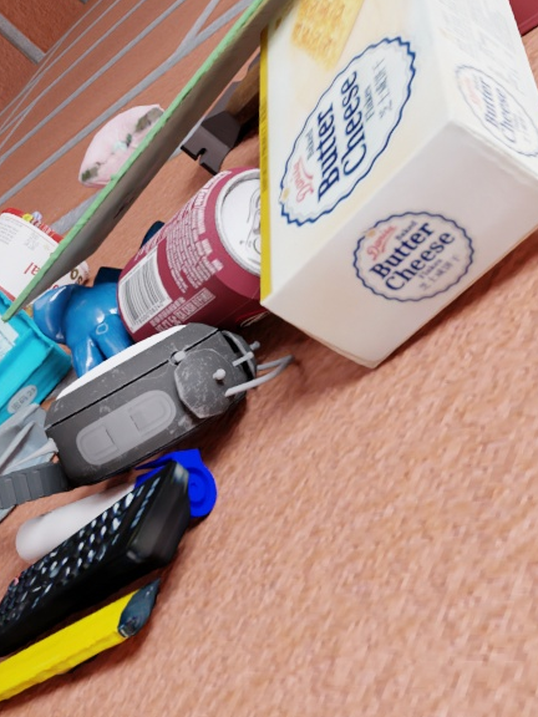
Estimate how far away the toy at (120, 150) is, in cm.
104.6
